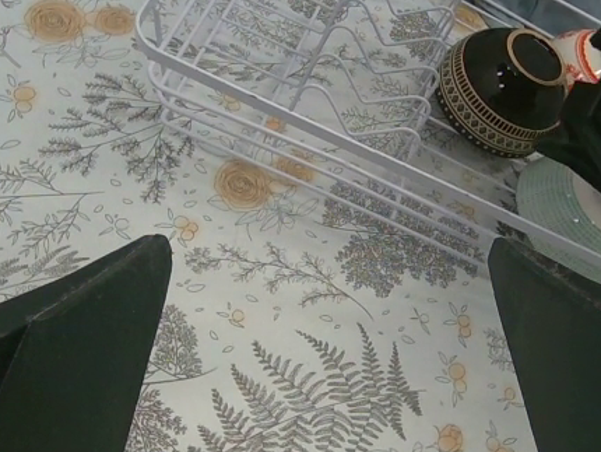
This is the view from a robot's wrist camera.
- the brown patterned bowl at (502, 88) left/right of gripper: right
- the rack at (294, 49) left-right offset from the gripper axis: left: 3 centimeters
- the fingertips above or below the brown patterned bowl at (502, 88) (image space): below
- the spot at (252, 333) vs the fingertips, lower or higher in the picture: lower
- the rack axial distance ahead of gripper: 29 centimeters
